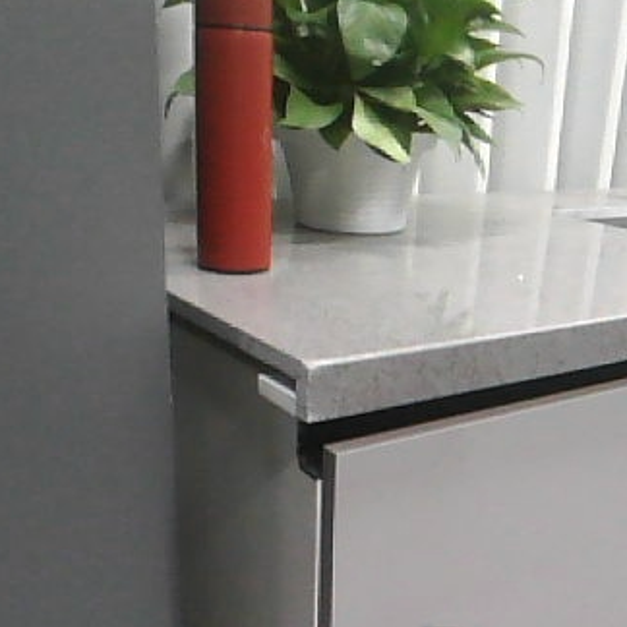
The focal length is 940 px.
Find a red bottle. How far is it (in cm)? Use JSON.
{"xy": [233, 41], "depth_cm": 77.0}
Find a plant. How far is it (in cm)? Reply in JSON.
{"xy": [380, 68], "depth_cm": 95.0}
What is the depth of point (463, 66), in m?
1.006
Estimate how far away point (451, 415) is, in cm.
74.6
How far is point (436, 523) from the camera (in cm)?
75.0
